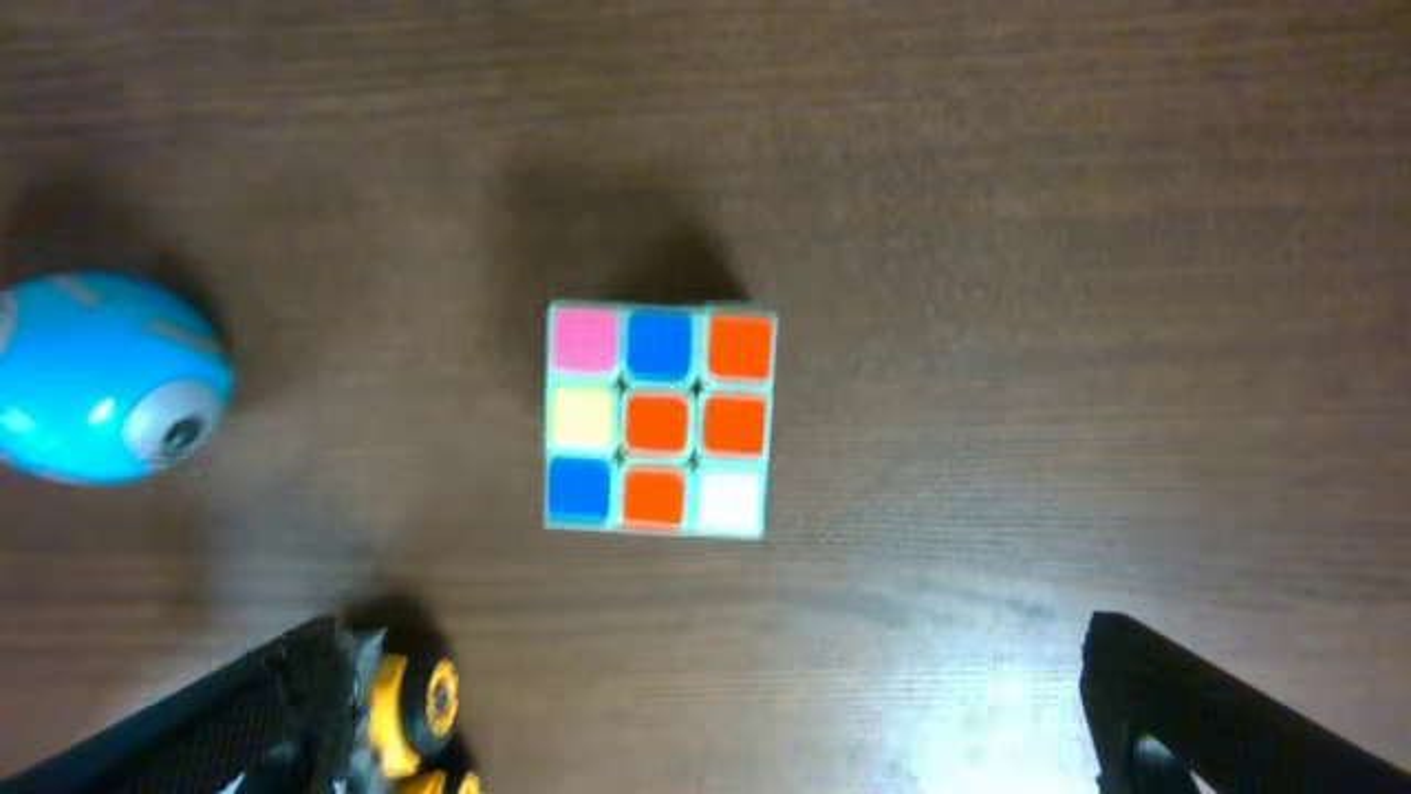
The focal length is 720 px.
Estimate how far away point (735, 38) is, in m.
0.22
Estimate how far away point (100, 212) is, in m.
0.23
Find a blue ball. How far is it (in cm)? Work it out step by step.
Location: (115, 365)
Opposite edges: (116, 276), (116, 484)
Apparent size = 484 - 276 = 208 px
Real size ≈ 5.7 cm
Depth = focal length * real size / apparent size = 720 * 5.7 / 208 = 19.7 cm
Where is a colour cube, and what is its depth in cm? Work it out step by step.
Location: (658, 400)
Opposite edges: (653, 532), (663, 308)
Apparent size = sqrt((663 - 653)^2 + (532 - 308)^2) = 224 px
Real size ≈ 5.6 cm
Depth = focal length * real size / apparent size = 720 * 5.6 / 224 = 18.0 cm
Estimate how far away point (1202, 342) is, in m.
0.23
